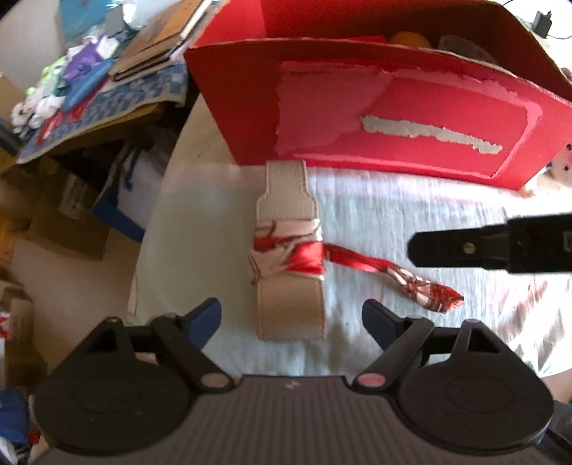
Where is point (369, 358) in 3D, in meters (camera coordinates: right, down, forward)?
(0.054, 0.088, 0.174)

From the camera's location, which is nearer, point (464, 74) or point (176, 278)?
point (464, 74)

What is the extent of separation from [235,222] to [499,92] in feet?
0.740

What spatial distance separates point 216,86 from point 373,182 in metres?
0.147

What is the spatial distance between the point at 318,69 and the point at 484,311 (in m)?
0.219

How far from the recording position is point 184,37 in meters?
0.321

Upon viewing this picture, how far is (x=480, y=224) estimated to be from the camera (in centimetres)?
19.8

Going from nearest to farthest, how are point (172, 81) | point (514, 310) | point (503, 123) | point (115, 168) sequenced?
point (503, 123)
point (514, 310)
point (172, 81)
point (115, 168)

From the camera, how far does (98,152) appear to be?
2.217 feet

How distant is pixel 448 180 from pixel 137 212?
2.934 feet

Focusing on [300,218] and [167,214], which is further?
[167,214]

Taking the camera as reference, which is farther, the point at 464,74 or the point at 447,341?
the point at 464,74

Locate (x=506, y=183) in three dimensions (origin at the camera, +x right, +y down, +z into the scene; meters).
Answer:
(0.211, -0.054, 0.199)

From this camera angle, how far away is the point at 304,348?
18.4 cm

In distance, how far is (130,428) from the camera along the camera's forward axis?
3.5cm

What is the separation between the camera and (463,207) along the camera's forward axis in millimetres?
204

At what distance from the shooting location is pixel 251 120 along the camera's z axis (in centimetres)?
17.6

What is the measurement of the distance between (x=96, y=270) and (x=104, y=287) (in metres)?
0.121

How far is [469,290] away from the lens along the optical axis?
182 mm

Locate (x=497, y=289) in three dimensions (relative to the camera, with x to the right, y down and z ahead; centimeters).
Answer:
(17.6, 4.5, 17.8)

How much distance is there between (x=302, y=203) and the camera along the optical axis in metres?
0.183

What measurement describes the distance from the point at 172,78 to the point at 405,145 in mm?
355

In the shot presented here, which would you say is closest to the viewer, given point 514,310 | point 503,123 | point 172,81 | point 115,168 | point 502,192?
point 503,123
